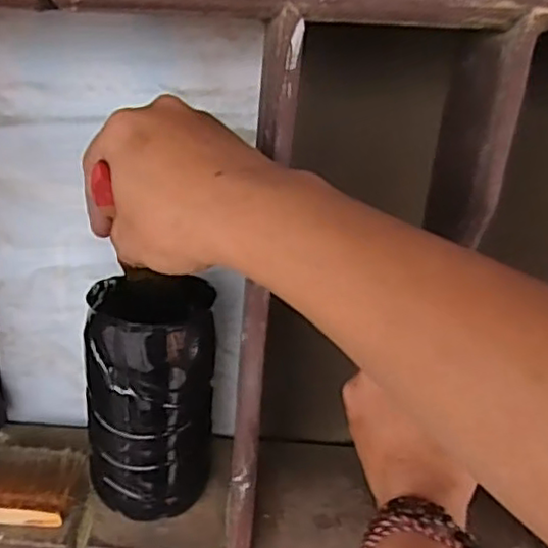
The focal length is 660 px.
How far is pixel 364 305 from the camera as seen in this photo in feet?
0.751

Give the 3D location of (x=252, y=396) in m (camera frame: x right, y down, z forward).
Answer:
(-0.013, 0.072, 0.386)

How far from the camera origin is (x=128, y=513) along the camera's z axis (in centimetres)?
43.1

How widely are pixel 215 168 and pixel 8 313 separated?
29.2 centimetres

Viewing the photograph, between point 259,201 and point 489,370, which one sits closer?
point 489,370

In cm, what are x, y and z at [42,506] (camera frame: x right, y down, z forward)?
(-15.3, 15.4, 41.5)

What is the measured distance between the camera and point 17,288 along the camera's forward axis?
47.6 cm

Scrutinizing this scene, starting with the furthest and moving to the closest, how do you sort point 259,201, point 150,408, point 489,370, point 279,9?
point 150,408 > point 279,9 > point 259,201 > point 489,370

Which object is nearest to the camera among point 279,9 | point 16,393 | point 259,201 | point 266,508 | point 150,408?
point 259,201

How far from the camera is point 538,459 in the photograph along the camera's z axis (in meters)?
0.205

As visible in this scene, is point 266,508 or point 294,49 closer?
point 294,49

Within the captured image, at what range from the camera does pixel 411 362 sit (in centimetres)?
22.4

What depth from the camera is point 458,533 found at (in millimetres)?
322

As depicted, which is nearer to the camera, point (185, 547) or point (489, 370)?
point (489, 370)

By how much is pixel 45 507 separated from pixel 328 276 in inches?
11.52

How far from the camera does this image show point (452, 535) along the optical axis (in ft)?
1.046

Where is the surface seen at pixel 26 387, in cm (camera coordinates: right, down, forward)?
(-19.8, 9.1, 50.5)

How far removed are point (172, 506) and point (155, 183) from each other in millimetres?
259

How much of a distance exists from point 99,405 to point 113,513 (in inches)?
3.37

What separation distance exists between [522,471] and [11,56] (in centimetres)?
38.5

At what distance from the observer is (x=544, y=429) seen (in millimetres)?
204

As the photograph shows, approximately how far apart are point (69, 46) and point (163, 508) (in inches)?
12.24

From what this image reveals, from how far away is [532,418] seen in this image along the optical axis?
205 millimetres
